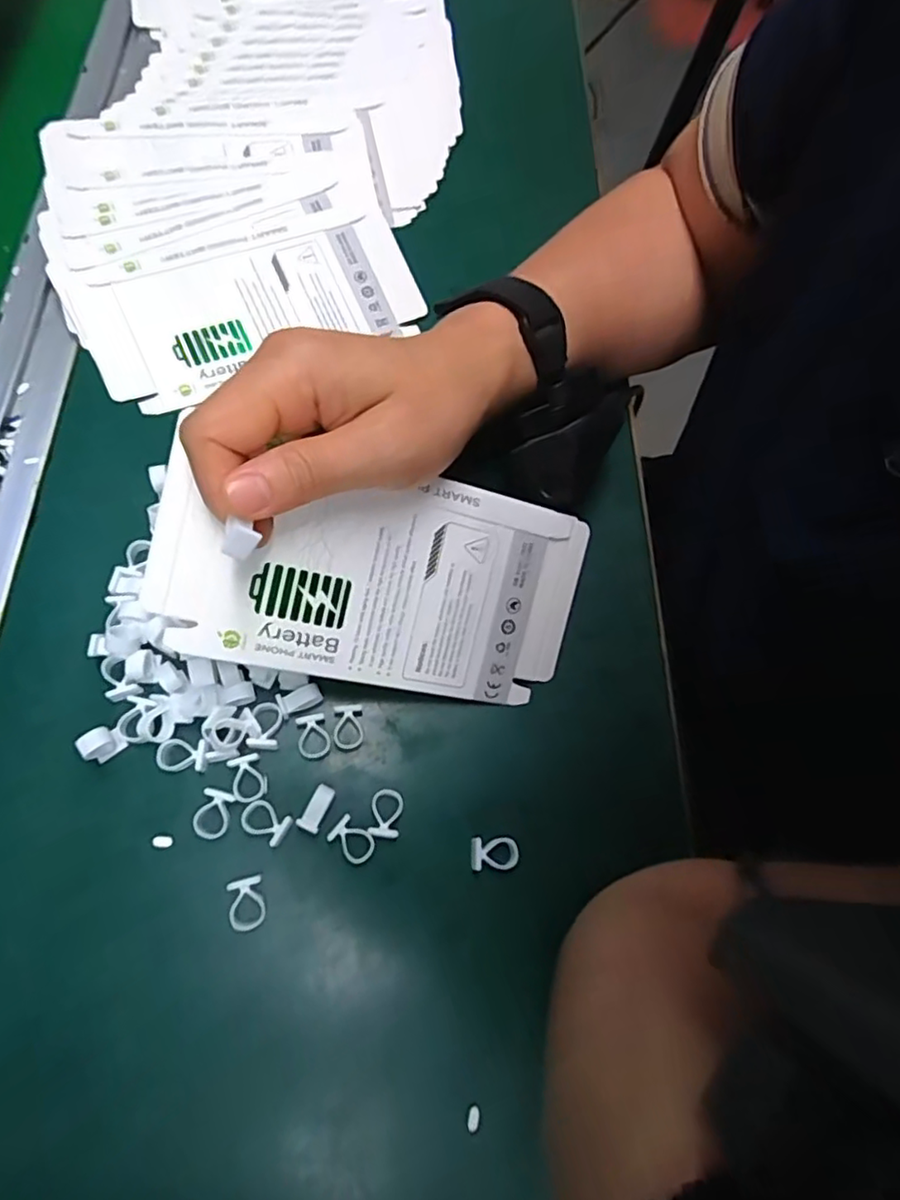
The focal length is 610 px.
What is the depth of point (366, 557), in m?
0.247
